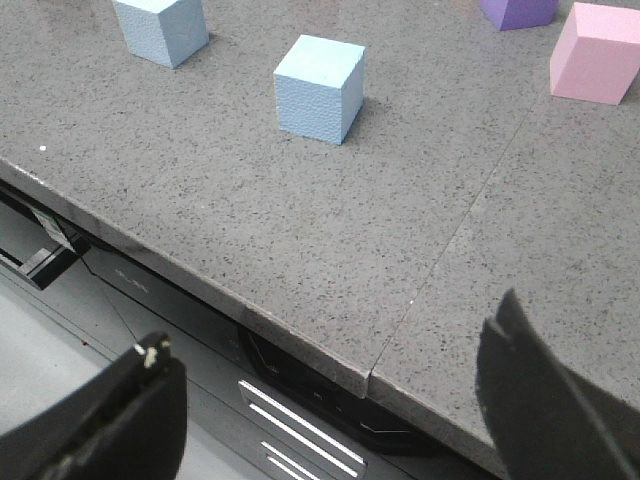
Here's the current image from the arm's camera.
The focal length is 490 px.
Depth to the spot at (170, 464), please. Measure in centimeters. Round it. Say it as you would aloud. eleven centimetres
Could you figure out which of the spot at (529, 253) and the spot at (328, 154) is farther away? the spot at (328, 154)
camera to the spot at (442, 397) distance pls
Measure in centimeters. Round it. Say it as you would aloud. twenty-nine centimetres
